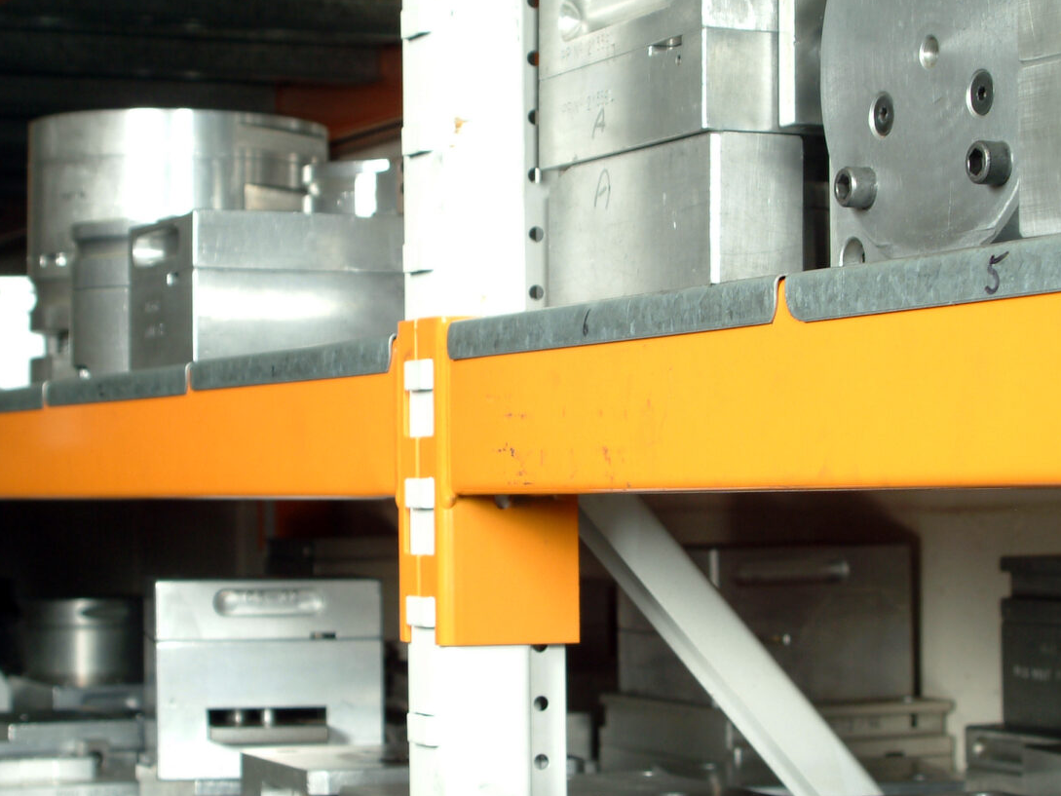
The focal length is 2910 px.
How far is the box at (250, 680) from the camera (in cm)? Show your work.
Edges: (149, 680), (383, 680)
Real size ≈ 16.2 cm
Apparent size = 383 - 149 = 234 px
Distance from the camera = focal length × real size / apparent size = 2910 × 16.2 / 234 = 201.5 cm
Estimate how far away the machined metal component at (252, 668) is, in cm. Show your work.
Edges: (148, 679), (383, 679)
Real size ≈ 16.2 cm
Apparent size = 383 - 148 = 235 px
Distance from the camera = focal length × real size / apparent size = 2910 × 16.2 / 235 = 200.6 cm
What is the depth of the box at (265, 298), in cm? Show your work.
Edges: (128, 290), (403, 290)
Real size ≈ 15.8 cm
Apparent size = 403 - 128 = 275 px
Distance from the camera = focal length × real size / apparent size = 2910 × 15.8 / 275 = 167.2 cm
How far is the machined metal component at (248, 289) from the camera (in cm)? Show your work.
Edges: (129, 291), (403, 282)
Real size ≈ 15.8 cm
Apparent size = √((403 - 129)² + (291 - 282)²) = 274 px
Distance from the camera = focal length × real size / apparent size = 2910 × 15.8 / 274 = 167.8 cm
